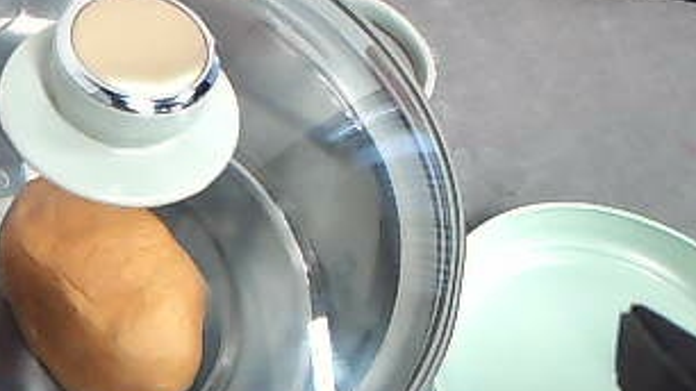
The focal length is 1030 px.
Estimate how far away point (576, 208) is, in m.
0.544
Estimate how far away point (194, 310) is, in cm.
36.0
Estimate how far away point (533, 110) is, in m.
0.614
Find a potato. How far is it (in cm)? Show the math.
Pixel: (108, 296)
Edges: (32, 347), (171, 236)
Apparent size = sqrt((171 - 32)^2 + (347 - 236)^2) = 178 px
Actual size ≈ 6.2 cm
Distance from the camera = focal length * actual size / apparent size = 1030 * 6.2 / 178 = 35.9 cm
